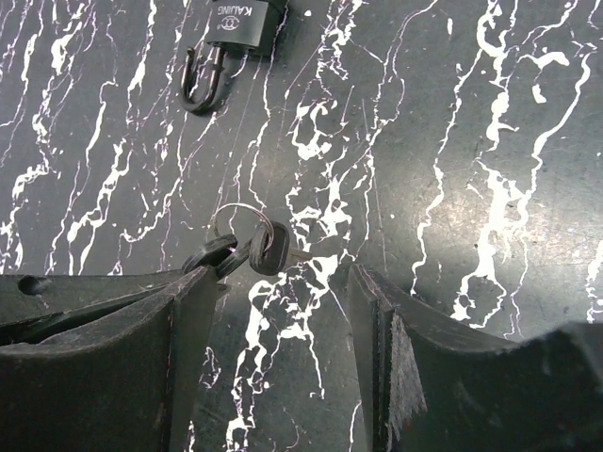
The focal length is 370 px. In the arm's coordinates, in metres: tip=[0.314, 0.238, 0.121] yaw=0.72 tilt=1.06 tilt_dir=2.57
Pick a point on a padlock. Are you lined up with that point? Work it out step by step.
Padlock: at (243, 25)
Spot straight below the gripper: (355, 271)
Error right in the image ≈ -0.068 m
Error up in the image ≈ 0.173 m
Image right, in the arm's axes = (cos(yaw), sin(yaw)) = (cos(0.72), sin(0.72)) = (0.752, 0.659)
Image up, in the arm's axes = (-sin(yaw), cos(yaw)) = (-0.659, 0.752)
Move = error right × image right + error up × image up = -0.068 × (0.752, 0.659) + 0.173 × (-0.659, 0.752) = (-0.165, 0.085) m
Goal = tip + move = (0.314, 0.238) + (-0.165, 0.085) = (0.149, 0.323) m
Length of the move = √((-0.165)² + 0.085²) = 0.186 m
Lined up (within 0.02 m)? 0.186 ≥ 0.02, so no
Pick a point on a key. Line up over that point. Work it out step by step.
Key: at (212, 253)
Spot straight below the gripper: (355, 271)
Error right in the image ≈ -0.020 m
Error up in the image ≈ 0.007 m
Image right, in the arm's axes = (cos(yaw), sin(yaw)) = (cos(0.72), sin(0.72)) = (0.752, 0.659)
Image up, in the arm's axes = (-sin(yaw), cos(yaw)) = (-0.659, 0.752)
Move = error right × image right + error up × image up = -0.020 × (0.752, 0.659) + 0.007 × (-0.659, 0.752) = (-0.020, -0.008) m
Goal = tip + move = (0.314, 0.238) + (-0.020, -0.008) = (0.294, 0.230) m
Length of the move = √((-0.020)² + (-0.008)²) = 0.022 m
Lined up already (within 0.02 m)? 0.022 ≥ 0.02, so no
